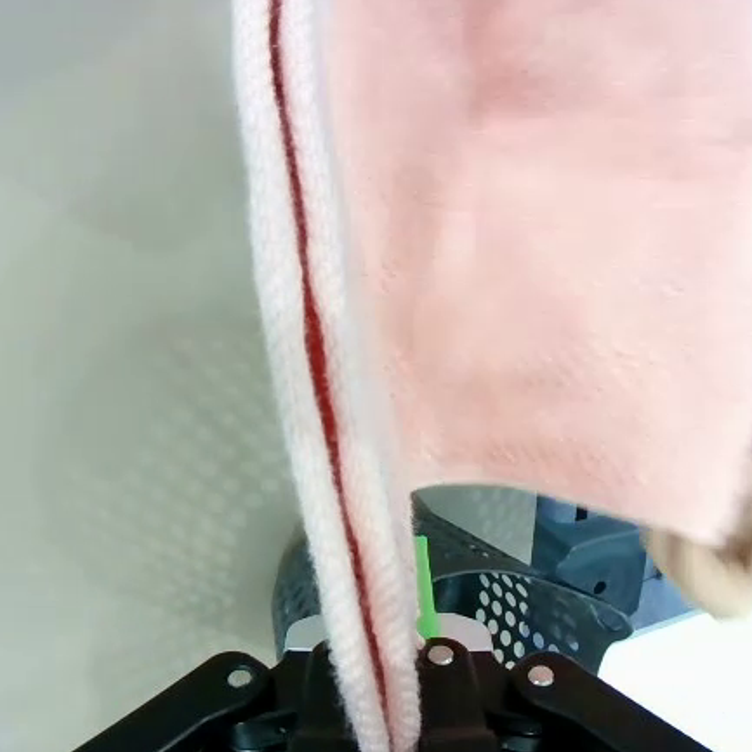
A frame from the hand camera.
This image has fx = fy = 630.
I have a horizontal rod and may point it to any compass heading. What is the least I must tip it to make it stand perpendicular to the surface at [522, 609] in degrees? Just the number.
5
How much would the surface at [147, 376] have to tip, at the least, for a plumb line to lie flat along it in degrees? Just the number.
90
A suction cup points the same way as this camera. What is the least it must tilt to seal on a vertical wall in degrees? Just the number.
69
